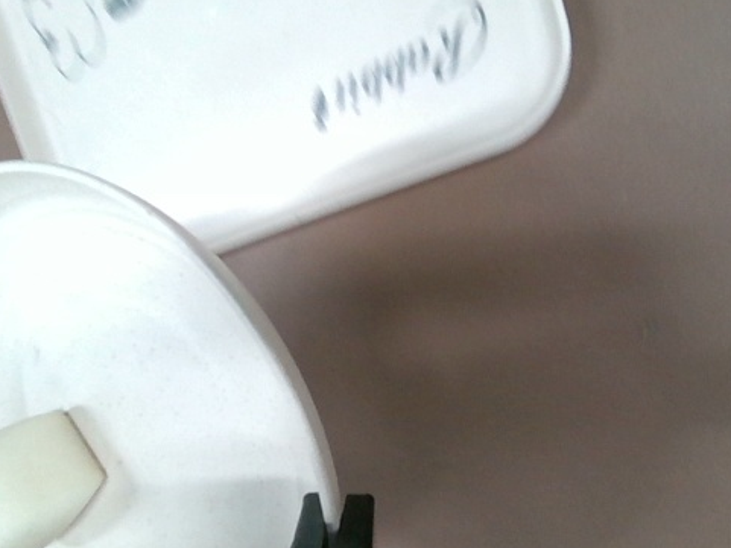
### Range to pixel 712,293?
~21.7 cm

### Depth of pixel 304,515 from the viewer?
~14.3 cm

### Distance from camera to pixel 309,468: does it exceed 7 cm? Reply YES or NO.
YES

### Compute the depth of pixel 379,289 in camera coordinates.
~28.1 cm

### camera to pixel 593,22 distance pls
~22.0 cm

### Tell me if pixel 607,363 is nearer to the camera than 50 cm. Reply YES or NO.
YES

